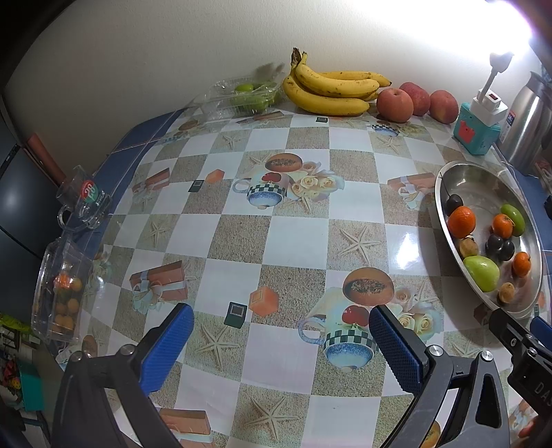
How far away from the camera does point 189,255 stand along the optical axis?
9.67 inches

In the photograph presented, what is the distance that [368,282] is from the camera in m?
0.199

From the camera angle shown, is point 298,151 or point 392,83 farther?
point 392,83

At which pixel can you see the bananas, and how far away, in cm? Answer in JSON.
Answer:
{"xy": [331, 93], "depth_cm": 31.1}

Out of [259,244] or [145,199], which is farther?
[145,199]

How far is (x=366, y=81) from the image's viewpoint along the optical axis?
0.944 feet

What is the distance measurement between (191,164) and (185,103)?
0.334 m

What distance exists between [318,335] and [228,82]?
0.571m

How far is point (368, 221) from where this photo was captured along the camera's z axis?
0.232m

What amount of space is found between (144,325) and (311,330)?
20.0 cm

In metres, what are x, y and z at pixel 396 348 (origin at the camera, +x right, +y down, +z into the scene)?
(0.051, 0.046, 0.074)

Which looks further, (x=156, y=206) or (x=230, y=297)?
(x=156, y=206)

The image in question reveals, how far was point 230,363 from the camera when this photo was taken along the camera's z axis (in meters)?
0.181

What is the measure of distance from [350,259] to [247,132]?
11.23 inches

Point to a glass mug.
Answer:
(85, 200)

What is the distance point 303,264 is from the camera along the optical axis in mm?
219

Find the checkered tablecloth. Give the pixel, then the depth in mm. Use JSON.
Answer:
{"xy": [297, 238], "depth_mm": 234}

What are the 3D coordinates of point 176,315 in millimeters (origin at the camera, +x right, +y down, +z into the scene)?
(-50, 35, 90)

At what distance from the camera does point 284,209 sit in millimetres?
256

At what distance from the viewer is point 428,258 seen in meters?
0.198
